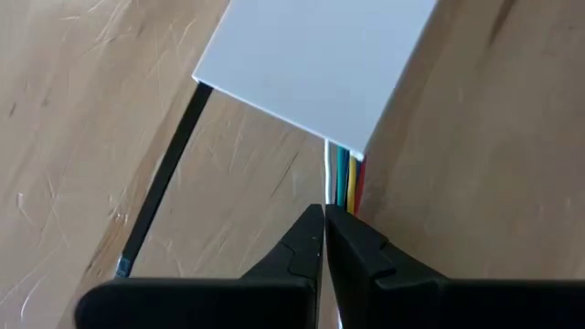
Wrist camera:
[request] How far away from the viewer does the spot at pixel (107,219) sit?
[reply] 13.8 centimeters
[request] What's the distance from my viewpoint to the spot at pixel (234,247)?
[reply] 13.1 centimeters
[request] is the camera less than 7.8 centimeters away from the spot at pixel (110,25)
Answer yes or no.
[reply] No
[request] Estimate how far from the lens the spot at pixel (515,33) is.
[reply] 13.1 centimeters
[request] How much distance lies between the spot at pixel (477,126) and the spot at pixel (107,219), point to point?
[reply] 17.3 centimeters
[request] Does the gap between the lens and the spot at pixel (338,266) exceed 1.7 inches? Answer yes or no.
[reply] Yes
